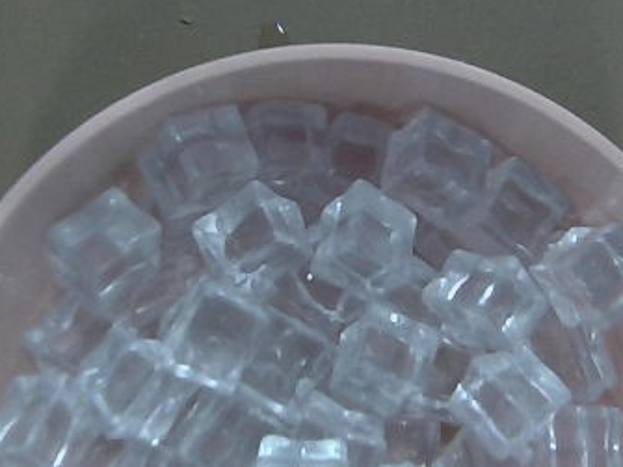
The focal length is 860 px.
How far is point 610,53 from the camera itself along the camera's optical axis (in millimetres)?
285

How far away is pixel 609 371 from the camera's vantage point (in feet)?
0.789

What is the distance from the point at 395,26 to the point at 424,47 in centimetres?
1.2

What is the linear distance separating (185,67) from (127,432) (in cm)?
12.2

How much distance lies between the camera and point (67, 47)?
0.292 meters

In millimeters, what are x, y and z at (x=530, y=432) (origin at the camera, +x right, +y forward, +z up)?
(61, 242, -56)

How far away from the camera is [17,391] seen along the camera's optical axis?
0.770 feet

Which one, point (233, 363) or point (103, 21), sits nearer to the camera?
point (233, 363)

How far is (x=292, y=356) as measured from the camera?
0.240m

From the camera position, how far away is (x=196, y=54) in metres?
0.291

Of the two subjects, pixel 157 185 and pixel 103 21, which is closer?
pixel 157 185

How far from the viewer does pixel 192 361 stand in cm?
23.7

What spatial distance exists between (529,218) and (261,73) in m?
0.084

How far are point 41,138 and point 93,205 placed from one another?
0.248ft

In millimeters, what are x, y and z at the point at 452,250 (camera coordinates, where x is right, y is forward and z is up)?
(39, 237, -5)

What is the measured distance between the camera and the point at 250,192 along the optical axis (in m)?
0.234

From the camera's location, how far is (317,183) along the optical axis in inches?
9.33

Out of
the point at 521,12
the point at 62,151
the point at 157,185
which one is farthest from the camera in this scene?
the point at 521,12

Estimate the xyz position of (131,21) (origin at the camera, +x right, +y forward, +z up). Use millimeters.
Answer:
(-61, 290, 72)

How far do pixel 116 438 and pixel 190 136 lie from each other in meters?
0.084

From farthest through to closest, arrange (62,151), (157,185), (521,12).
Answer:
(521,12) > (157,185) > (62,151)

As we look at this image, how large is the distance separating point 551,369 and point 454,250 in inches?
1.71

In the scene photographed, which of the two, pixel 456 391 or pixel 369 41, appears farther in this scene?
pixel 369 41
